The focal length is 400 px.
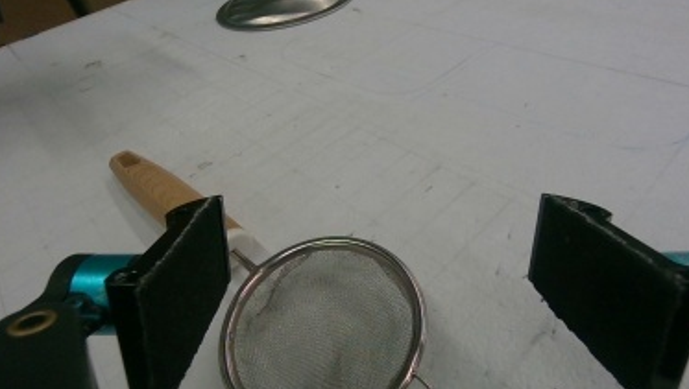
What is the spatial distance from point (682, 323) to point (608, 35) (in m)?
0.269

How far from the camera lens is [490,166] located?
193 millimetres

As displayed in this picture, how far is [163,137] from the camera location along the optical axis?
0.260 meters

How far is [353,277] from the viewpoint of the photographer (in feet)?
0.517

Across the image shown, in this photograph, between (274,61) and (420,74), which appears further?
(274,61)

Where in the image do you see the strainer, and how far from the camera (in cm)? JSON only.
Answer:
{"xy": [331, 329], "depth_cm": 14.3}

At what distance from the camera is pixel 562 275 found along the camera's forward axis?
0.091 metres

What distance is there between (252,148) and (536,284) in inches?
6.87

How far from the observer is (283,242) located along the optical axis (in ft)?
0.580

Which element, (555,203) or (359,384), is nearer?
(555,203)

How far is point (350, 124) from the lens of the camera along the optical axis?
23.8cm

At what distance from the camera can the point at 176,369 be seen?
0.234 feet

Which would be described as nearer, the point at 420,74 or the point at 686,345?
the point at 686,345

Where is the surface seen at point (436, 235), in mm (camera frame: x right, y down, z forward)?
(38, 17, 167)

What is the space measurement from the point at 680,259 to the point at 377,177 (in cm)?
13.5

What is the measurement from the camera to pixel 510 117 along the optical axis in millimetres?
219

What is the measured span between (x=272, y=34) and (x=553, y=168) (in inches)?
10.87

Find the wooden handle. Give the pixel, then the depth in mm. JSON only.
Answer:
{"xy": [169, 192], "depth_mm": 190}

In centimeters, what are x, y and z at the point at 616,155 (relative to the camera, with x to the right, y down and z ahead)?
(12.4, -1.8, 18.5)
